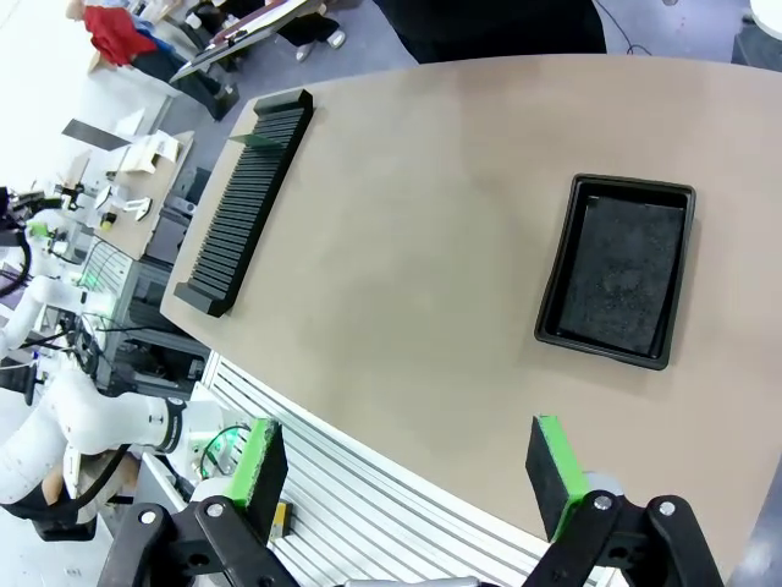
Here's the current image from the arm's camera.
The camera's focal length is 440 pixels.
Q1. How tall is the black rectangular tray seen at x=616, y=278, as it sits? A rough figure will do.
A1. I'd say 0.03m.

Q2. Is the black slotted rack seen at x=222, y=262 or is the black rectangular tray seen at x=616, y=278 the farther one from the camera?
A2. That would be the black slotted rack.

